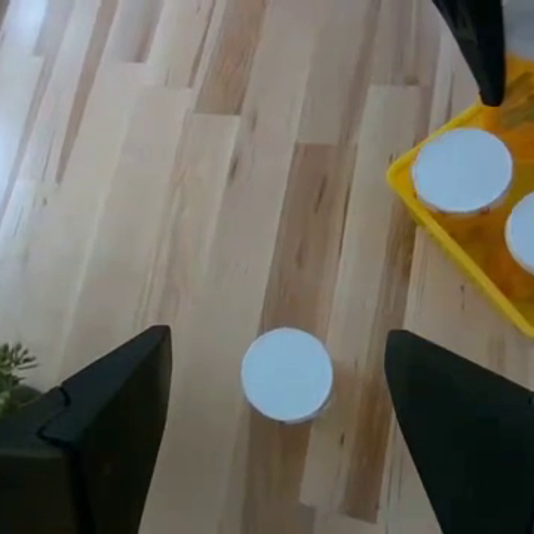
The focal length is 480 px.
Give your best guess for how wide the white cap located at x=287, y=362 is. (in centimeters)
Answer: About 4.4 cm
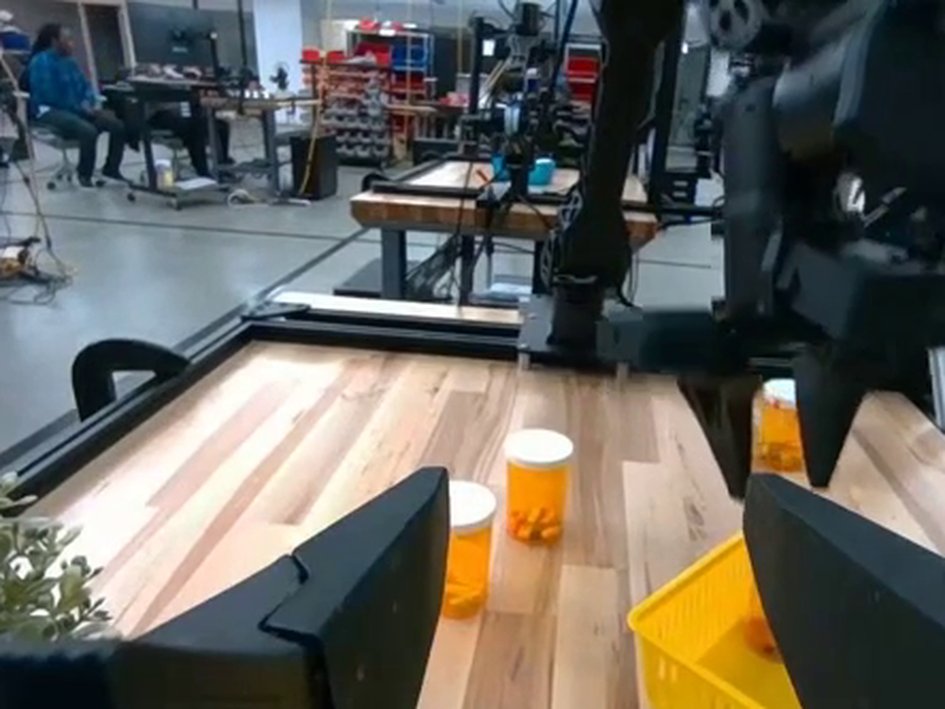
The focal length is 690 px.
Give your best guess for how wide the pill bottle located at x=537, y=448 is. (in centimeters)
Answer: About 3.9 cm
